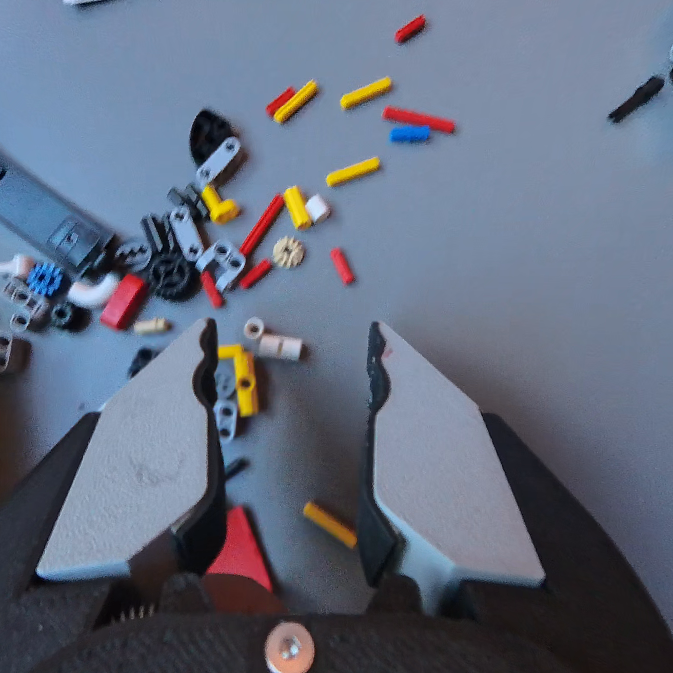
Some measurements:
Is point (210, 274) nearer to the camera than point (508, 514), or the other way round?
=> point (508, 514)
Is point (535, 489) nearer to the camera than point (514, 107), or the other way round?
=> point (535, 489)
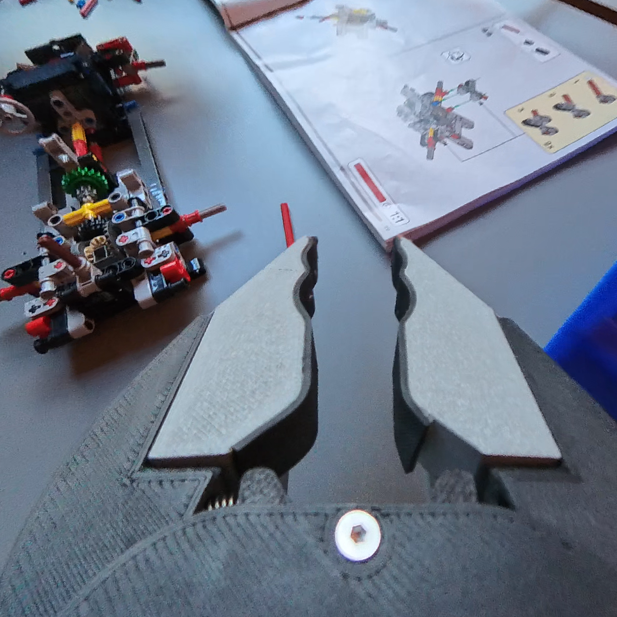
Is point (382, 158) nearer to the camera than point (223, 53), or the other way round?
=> point (382, 158)
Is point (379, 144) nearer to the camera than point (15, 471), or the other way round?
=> point (15, 471)
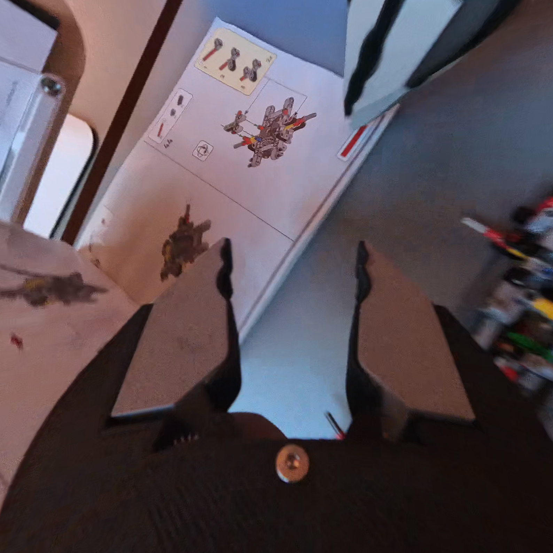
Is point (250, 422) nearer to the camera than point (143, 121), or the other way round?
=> point (250, 422)
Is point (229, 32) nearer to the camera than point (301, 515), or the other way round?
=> point (301, 515)
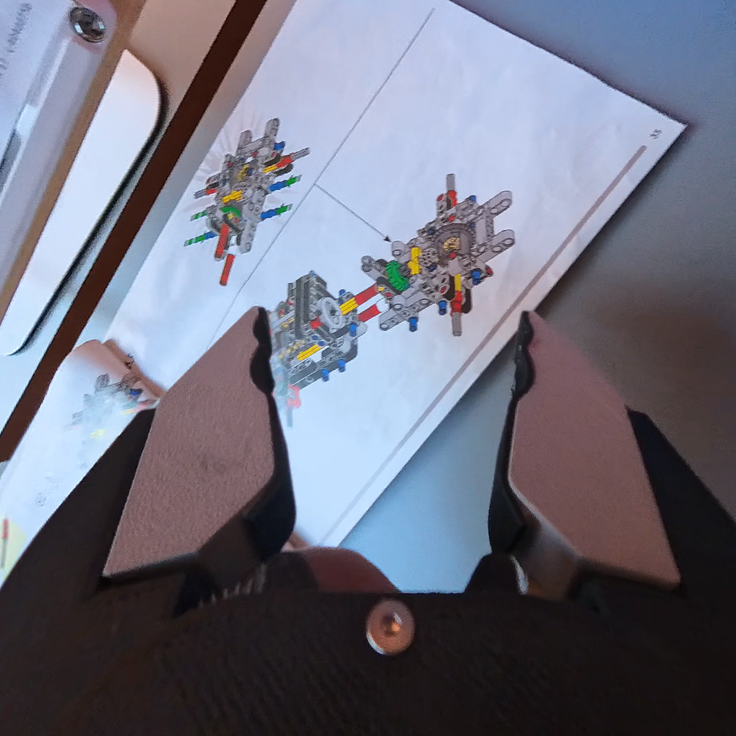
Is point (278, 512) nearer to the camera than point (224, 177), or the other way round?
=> point (278, 512)
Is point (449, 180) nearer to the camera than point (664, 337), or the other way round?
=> point (664, 337)
